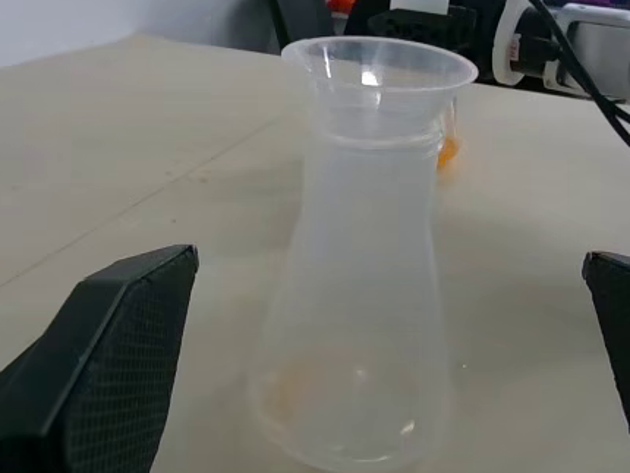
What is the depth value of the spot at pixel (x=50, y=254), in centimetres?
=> The depth is 36.5 centimetres.
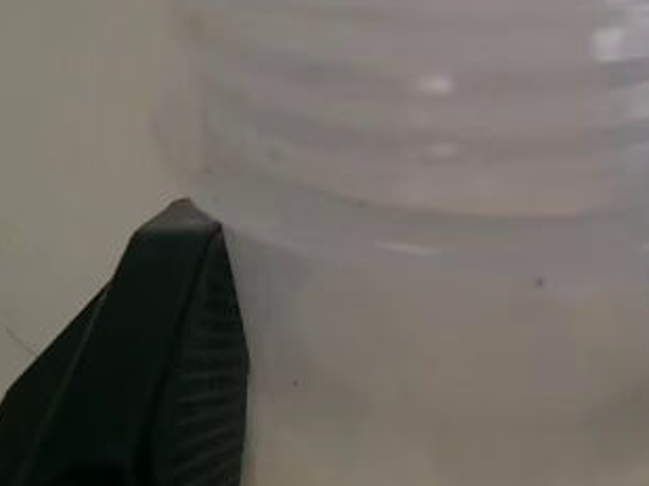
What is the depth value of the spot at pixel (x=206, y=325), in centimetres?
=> The depth is 7.1 centimetres.
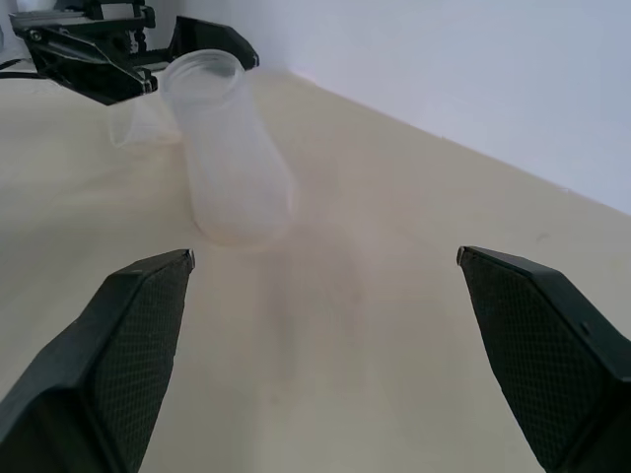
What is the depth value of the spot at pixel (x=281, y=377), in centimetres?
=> The depth is 22.0 centimetres.
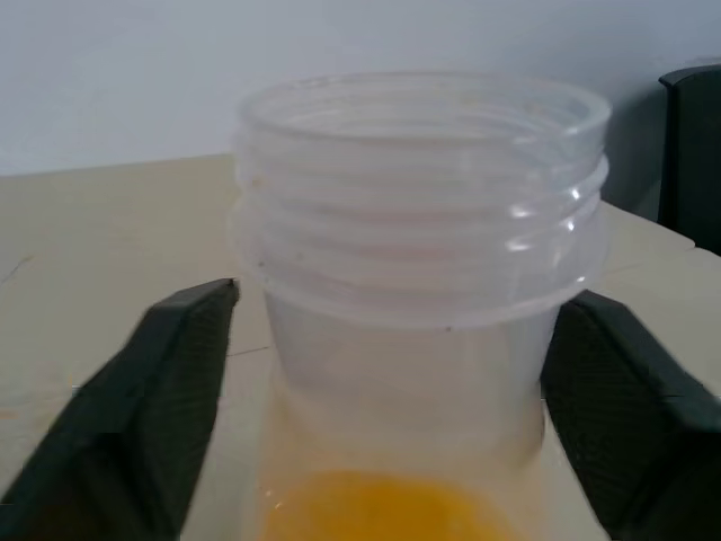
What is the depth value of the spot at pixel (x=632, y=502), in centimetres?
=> The depth is 6.4 centimetres.
